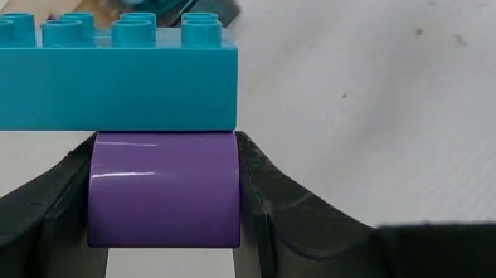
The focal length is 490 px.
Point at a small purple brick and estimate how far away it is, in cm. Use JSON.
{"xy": [164, 188], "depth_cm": 9.8}
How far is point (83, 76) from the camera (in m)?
0.105
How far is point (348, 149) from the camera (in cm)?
35.2
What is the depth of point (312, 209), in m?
0.086
